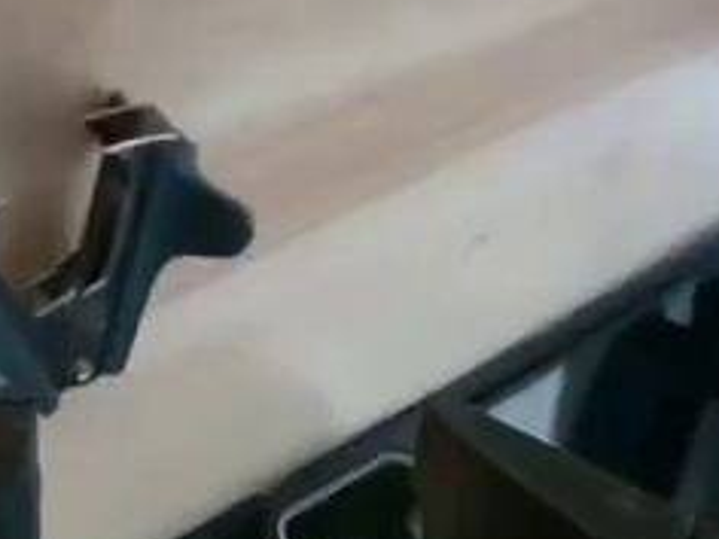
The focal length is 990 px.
<question>Let me know whether the spot at pixel x=287, y=306 is farther from the camera than 350 mm.
[A] Yes
[B] No</question>
<answer>[B] No</answer>
<question>Give me the depth of the spot at pixel x=318, y=245.
[A] 220 mm
[B] 109 mm</question>
<answer>[A] 220 mm</answer>
<question>what's the real distance the spot at pixel x=318, y=245 to the spot at pixel x=199, y=388
[A] 195 mm
[B] 41 mm
[C] 89 mm
[D] 427 mm</question>
<answer>[B] 41 mm</answer>
<question>Depth reading at the spot at pixel x=181, y=22?
[A] 167 mm
[B] 28 mm
[C] 92 mm
[D] 50 mm</question>
<answer>[A] 167 mm</answer>
<question>What's the camera's distance to the spot at pixel x=303, y=491?
[A] 246 mm
[B] 167 mm
[C] 114 mm
[D] 363 mm</question>
<answer>[A] 246 mm</answer>
<question>How far is the spot at pixel x=303, y=491 from the spot at pixel x=181, y=22?
[A] 34 mm
[B] 65 mm
[C] 127 mm
[D] 17 mm</question>
<answer>[C] 127 mm</answer>
